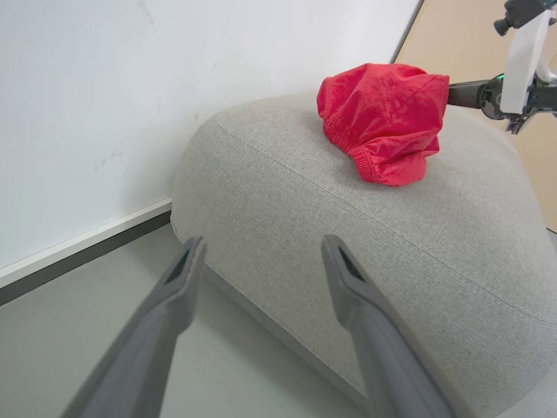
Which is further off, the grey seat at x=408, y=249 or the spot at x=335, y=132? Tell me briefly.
The more distant is the spot at x=335, y=132.
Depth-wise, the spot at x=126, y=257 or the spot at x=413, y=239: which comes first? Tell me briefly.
Closer: the spot at x=413, y=239
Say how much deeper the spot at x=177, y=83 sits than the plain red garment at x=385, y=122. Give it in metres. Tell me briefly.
Approximately 0.145 m.
